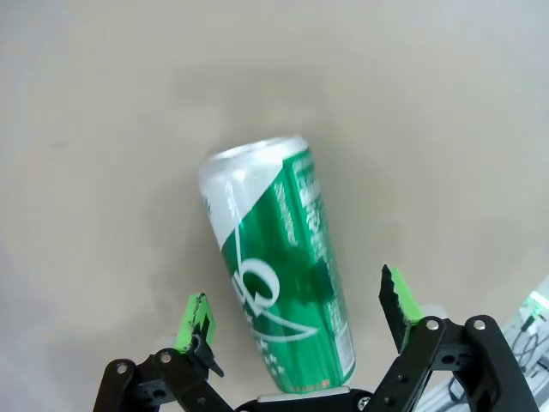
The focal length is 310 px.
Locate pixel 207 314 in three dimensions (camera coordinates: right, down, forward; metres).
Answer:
(-0.031, 0.048, 0.136)

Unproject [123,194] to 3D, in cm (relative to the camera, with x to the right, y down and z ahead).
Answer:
(-8.3, -0.9, 15.7)

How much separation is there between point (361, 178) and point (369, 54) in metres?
0.074

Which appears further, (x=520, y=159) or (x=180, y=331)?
(x=520, y=159)

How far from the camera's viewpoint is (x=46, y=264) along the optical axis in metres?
0.157

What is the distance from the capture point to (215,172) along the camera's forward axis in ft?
0.394

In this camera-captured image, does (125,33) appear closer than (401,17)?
Yes

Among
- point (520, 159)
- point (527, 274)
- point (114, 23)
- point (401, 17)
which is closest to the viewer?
point (114, 23)

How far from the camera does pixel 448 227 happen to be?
195 millimetres

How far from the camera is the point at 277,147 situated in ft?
0.381

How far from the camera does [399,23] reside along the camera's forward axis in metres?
0.158

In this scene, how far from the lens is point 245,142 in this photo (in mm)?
162

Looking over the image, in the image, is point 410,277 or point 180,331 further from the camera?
point 410,277

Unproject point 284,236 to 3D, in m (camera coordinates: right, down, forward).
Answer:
(0.004, 0.010, 0.122)

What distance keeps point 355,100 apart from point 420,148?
0.053m

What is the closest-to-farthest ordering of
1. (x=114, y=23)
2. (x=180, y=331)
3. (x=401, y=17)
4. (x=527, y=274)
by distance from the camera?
1. (x=180, y=331)
2. (x=114, y=23)
3. (x=401, y=17)
4. (x=527, y=274)

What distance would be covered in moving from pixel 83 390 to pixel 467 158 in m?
0.333

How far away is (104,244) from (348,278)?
150 millimetres

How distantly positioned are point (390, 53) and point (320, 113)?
0.061m

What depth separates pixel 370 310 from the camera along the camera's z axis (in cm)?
19.9

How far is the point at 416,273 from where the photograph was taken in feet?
0.652

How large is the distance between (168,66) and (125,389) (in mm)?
149

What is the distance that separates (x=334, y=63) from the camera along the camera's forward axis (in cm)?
15.9
